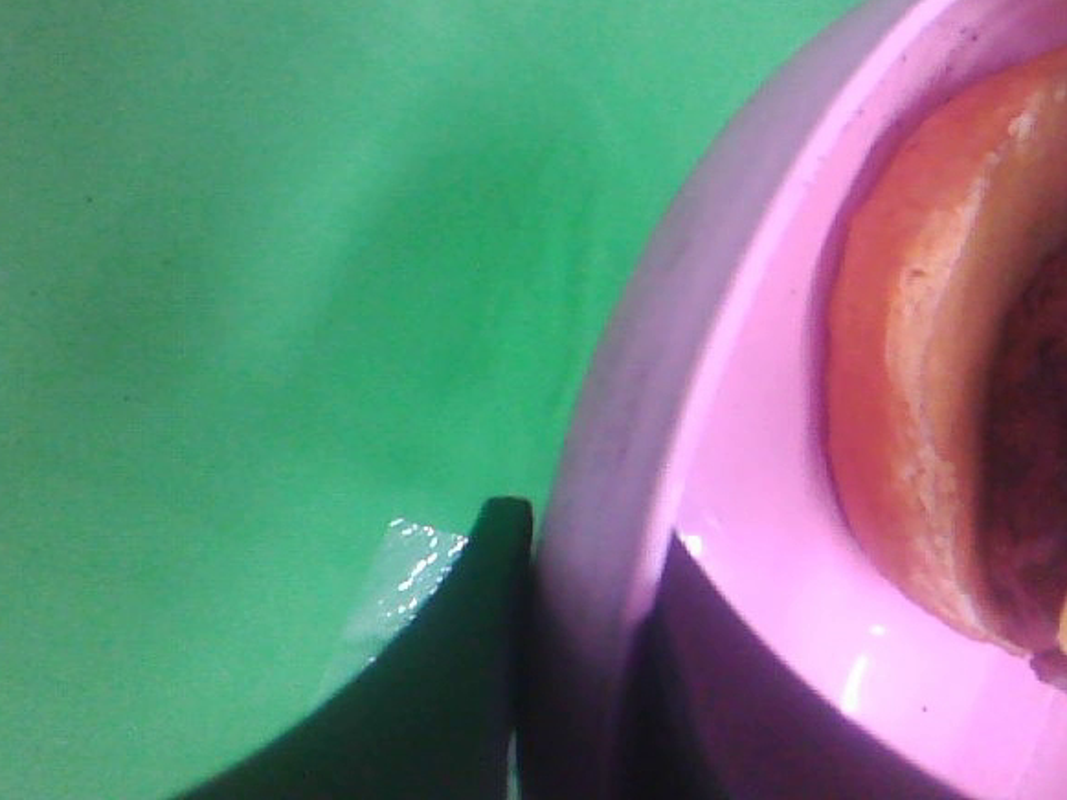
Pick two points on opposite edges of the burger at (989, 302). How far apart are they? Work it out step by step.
Actual span ≈ 8.8 cm
Opposite edges: (989, 76), (989, 641)
Span in the image = 641 − 76 = 565 px
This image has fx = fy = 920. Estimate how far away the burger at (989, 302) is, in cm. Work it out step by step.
Depth = focal length × actual span ÷ span in the image = 920 × 8.8 ÷ 565 = 14.3 cm
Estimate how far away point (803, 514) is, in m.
0.152
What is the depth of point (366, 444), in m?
0.292
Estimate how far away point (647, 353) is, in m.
0.095
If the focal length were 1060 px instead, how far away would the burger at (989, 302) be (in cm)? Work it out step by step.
Depth = focal length × actual span ÷ span in the image = 1060 × 8.8 ÷ 565 = 16.5 cm
